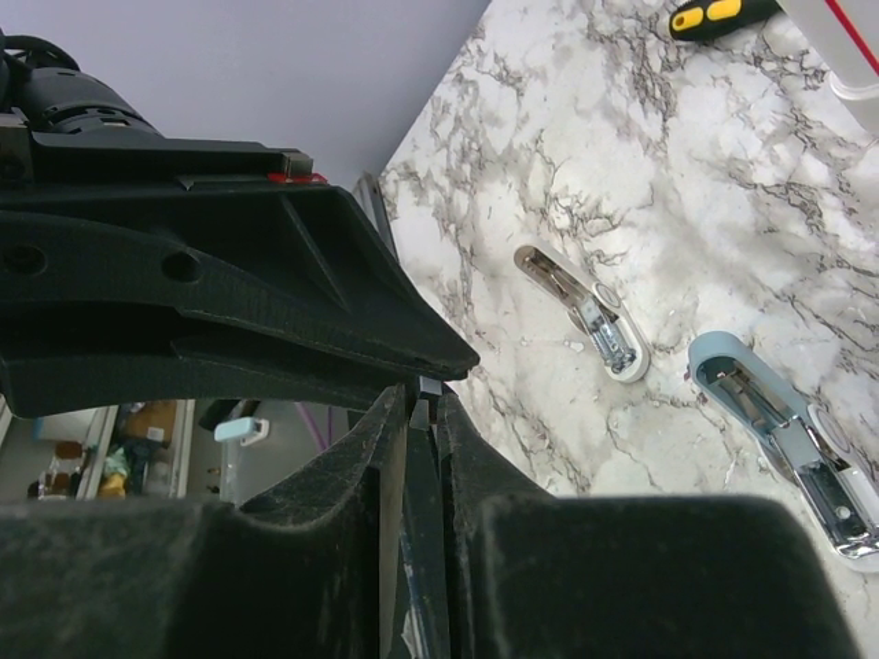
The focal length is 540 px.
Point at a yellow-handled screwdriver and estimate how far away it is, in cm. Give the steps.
Position in the image: (688, 28)
Endpoints: (669, 20), (764, 20)
Apparent size = 764 - 669 = 95 px
Actual size ≈ 5.5 cm
Depth = focal length * actual size / apparent size = 540 * 5.5 / 95 = 31.3 cm
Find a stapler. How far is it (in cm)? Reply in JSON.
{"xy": [801, 440], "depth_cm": 22.6}
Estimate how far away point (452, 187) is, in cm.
57.5
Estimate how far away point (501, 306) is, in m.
0.453
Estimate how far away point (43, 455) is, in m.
2.015
